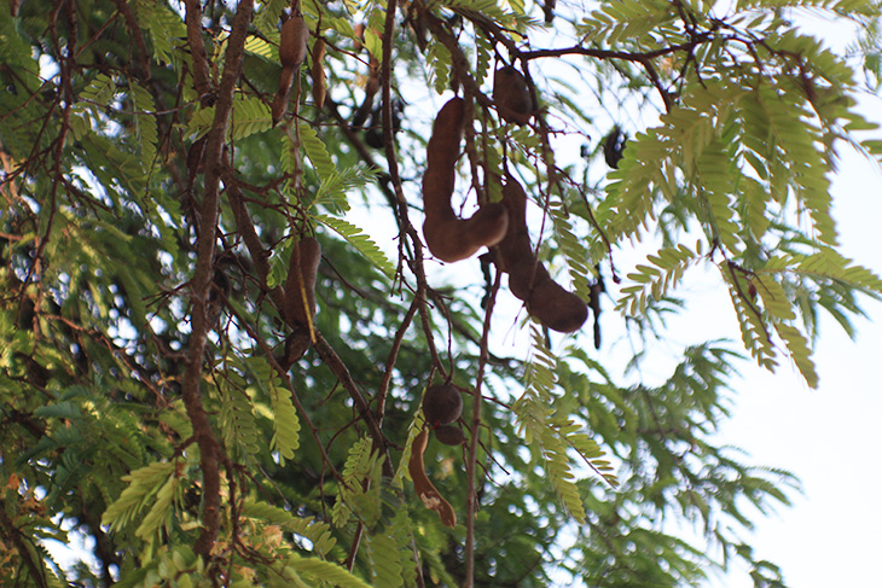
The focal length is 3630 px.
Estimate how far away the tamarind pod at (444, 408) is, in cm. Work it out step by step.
Opposite edges: (436, 383), (436, 427)
Actual span ~ 2.7 cm
Apparent span = 427 - 383 = 44 px
Distance = focal length * actual span / apparent span = 3630 * 2.7 / 44 = 222.8 cm
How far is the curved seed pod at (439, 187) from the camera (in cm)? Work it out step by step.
Opposite edges: (443, 104), (497, 243)
Actual span ~ 8.7 cm
Apparent span = sqrt((497 - 443)**2 + (243 - 104)**2) = 149 px
Distance = focal length * actual span / apparent span = 3630 * 8.7 / 149 = 212.0 cm
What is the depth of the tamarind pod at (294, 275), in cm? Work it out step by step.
Opposite edges: (306, 235), (296, 326)
Actual span ~ 5.7 cm
Apparent span = sqrt((306 - 296)**2 + (326 - 235)**2) = 92 px
Distance = focal length * actual span / apparent span = 3630 * 5.7 / 92 = 224.9 cm
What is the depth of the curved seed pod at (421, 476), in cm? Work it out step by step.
Opposite edges: (422, 428), (453, 528)
Actual span ~ 6.5 cm
Apparent span = sqrt((453 - 422)**2 + (528 - 428)**2) = 105 px
Distance = focal length * actual span / apparent span = 3630 * 6.5 / 105 = 224.7 cm
